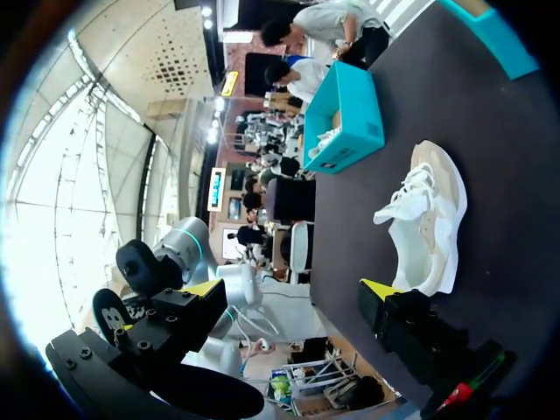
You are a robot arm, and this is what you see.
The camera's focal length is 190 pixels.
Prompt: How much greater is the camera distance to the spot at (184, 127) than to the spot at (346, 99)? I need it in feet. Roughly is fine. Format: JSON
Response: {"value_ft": 15}

